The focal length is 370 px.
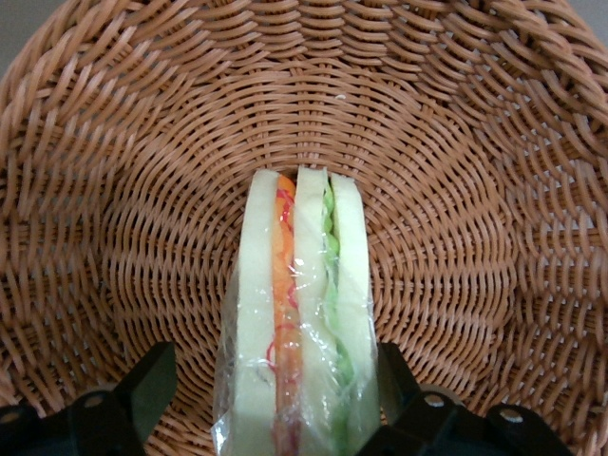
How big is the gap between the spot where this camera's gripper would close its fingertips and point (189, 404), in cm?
7.8

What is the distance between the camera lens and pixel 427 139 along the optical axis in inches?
6.96

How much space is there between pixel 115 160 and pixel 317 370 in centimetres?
14.2

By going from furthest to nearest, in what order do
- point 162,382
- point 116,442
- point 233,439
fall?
point 162,382
point 233,439
point 116,442

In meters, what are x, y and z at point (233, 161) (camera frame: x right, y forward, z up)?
(-0.036, 0.182, 0.035)

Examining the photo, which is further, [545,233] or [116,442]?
[545,233]

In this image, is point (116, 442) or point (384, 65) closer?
point (116, 442)

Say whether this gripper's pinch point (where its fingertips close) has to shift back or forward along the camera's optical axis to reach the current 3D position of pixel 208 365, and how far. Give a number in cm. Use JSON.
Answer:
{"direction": "forward", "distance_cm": 3.6}

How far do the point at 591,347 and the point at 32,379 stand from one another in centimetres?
25.2

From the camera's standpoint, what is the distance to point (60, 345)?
180 mm

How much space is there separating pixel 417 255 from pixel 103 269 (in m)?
0.165

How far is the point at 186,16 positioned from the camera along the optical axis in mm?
148

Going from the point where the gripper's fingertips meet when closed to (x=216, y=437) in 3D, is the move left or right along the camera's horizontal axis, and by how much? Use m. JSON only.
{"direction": "left", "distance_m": 0.020}

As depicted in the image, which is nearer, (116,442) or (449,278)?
(116,442)

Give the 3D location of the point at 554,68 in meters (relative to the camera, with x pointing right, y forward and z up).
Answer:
(0.093, 0.138, 0.062)

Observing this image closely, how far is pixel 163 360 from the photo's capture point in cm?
13.8

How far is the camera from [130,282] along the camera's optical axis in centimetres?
19.4

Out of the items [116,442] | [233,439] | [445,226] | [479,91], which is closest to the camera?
[116,442]

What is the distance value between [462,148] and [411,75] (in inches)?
1.67

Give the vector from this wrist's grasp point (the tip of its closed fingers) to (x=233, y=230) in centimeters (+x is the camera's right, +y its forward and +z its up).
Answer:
(-2.5, 2.4, 5.4)

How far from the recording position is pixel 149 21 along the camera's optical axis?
0.478ft

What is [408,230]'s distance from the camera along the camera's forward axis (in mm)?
184

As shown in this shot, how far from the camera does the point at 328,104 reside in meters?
0.177

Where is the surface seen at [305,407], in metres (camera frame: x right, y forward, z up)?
(0.000, 0.114, -0.054)

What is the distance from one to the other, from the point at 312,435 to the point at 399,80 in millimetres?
154

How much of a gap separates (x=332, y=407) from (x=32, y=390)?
0.478ft

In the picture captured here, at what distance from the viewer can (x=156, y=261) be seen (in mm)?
192
